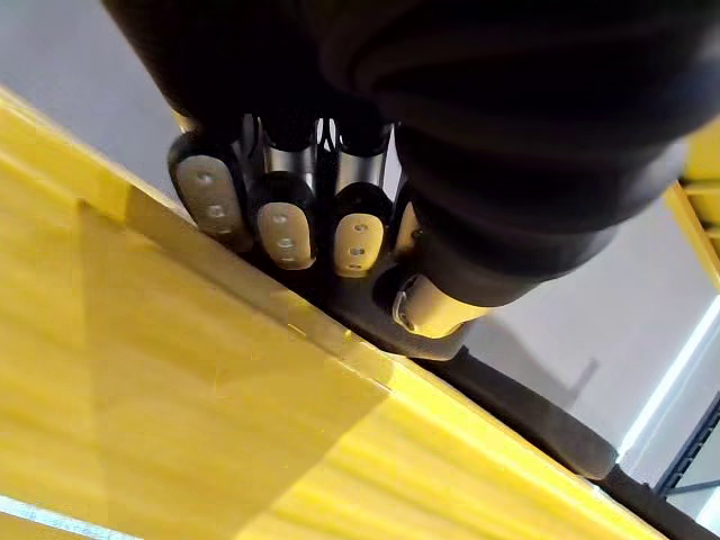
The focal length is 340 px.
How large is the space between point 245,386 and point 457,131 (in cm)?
10.1

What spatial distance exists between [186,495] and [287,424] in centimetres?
4.0

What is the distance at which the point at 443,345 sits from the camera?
0.129m

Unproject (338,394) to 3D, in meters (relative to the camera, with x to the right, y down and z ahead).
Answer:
(-0.010, 0.041, 0.124)

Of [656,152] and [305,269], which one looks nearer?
[656,152]

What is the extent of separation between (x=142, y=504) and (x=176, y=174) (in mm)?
109

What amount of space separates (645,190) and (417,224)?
0.054 meters

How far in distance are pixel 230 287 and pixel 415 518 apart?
0.133 metres

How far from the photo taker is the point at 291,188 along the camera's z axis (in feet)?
0.352

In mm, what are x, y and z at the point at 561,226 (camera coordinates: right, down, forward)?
(39, -11, 69)

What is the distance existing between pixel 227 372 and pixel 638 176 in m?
0.120

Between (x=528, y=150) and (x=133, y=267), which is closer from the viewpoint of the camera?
(x=528, y=150)

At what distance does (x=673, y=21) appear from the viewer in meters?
0.043

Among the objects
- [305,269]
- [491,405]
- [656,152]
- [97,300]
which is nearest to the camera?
[656,152]

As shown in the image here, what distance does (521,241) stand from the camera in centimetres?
7.9

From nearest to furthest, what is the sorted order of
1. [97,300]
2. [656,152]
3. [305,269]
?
[656,152] → [97,300] → [305,269]

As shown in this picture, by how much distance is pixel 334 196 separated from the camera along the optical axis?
0.110 metres

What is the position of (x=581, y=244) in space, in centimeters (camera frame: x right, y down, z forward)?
(5.0, -0.9, 8.0)

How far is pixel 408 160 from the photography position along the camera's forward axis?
3.13 inches

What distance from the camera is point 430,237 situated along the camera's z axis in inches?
3.83

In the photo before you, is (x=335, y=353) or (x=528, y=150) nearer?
(x=528, y=150)

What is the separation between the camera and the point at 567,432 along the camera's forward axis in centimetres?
18.6

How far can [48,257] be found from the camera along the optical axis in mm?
95
